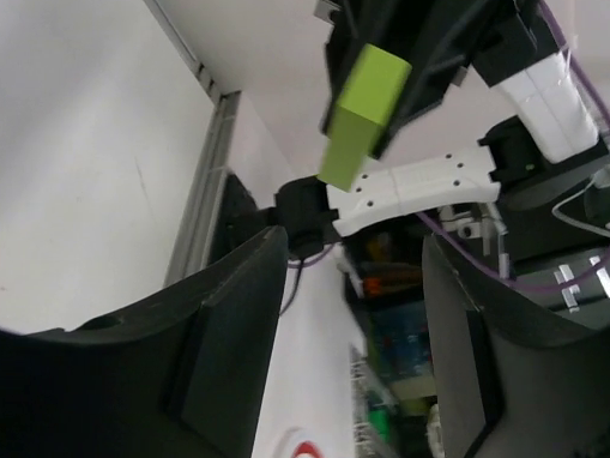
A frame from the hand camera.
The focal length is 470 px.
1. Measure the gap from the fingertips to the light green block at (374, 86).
The gap is 1.9 inches.
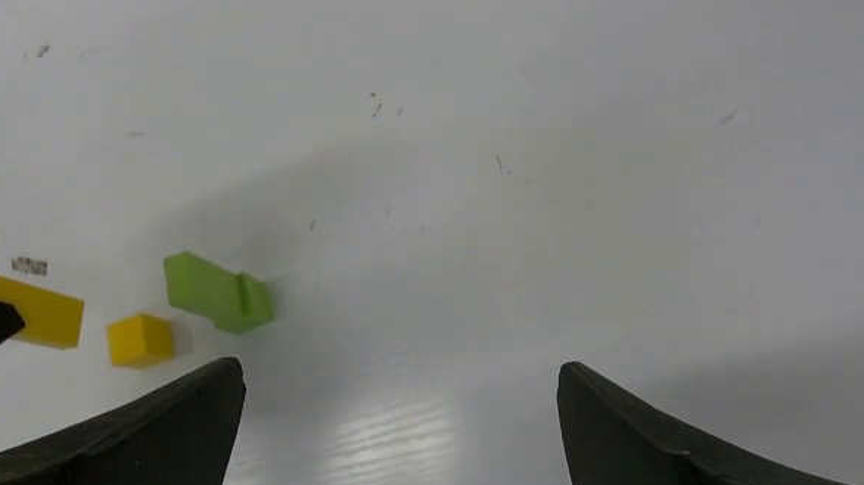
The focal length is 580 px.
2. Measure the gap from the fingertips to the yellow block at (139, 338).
The gap is 9.4 inches.
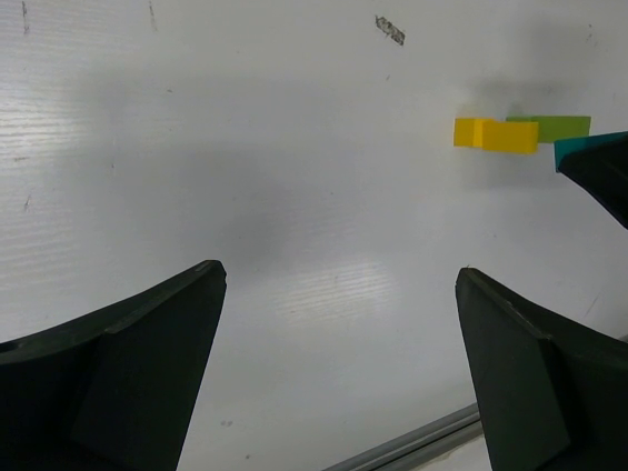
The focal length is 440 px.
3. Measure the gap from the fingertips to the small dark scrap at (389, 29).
The gap is 10.3 inches.
